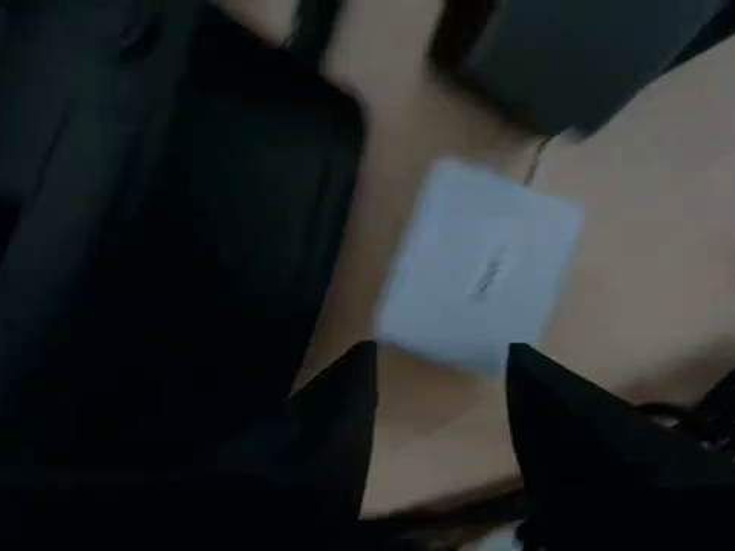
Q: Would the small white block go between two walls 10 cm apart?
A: yes
